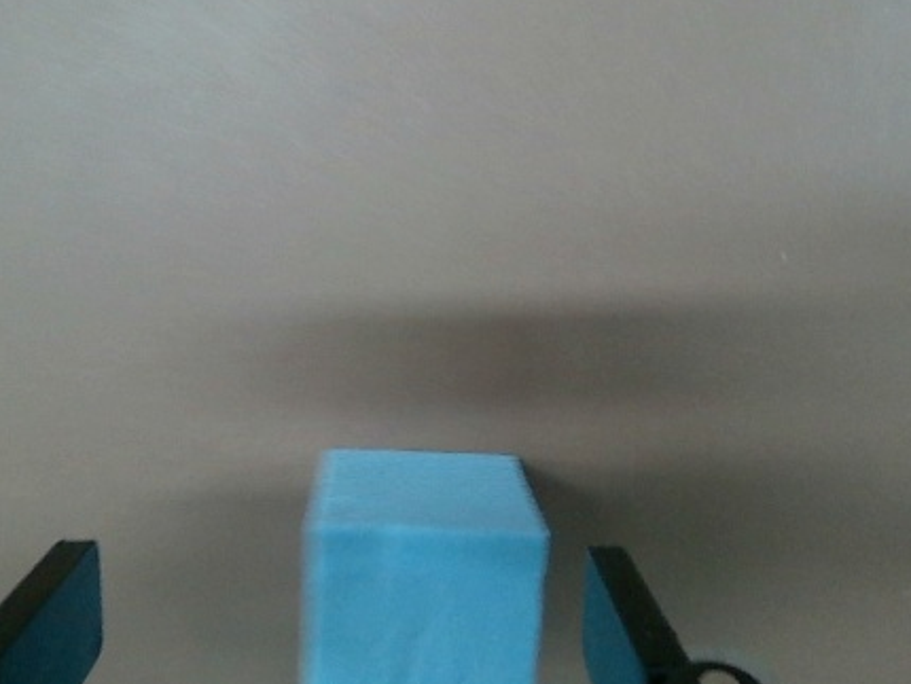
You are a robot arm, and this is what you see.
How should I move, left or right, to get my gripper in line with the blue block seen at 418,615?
The lateral correction needed for the blue block seen at 418,615 is to the right.

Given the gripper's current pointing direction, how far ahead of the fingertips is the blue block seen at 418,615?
The remaining forward travel before the fingers are even with the blue block seen at 418,615 is 12 mm.

